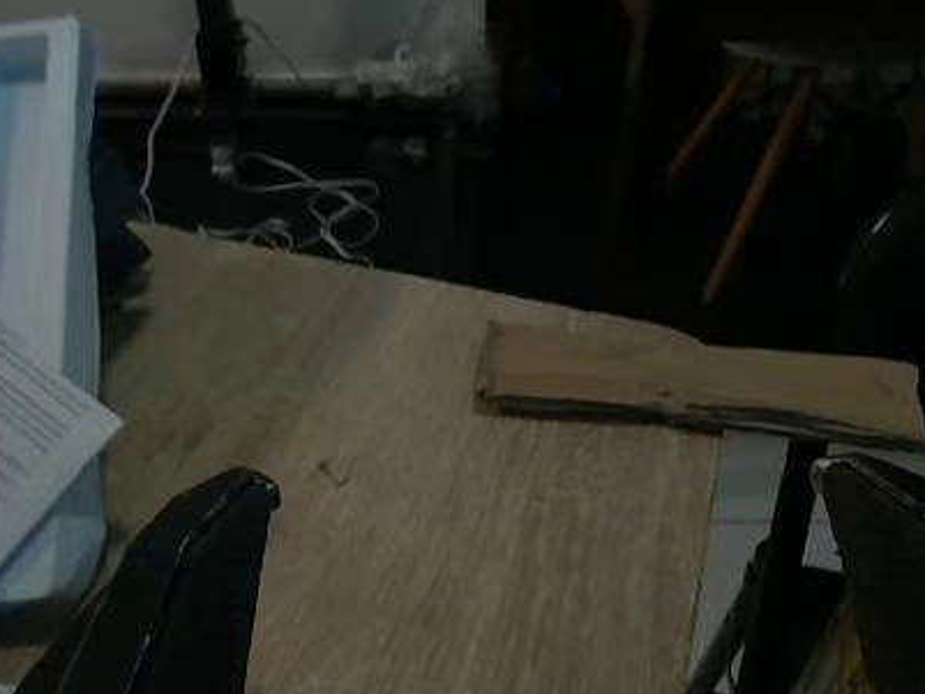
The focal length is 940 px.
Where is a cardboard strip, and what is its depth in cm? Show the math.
Location: (700, 383)
Edge pixels: (479, 363), (920, 403)
Apparent size = √((920 − 479)² + (403 − 363)²) = 443 px
True size ≈ 14.5 cm
Distance from the camera = focal length × true size ÷ apparent size = 940 × 14.5 ÷ 443 = 30.8 cm
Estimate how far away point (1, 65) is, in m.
0.304
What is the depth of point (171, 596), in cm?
7.9
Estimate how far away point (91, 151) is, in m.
0.301
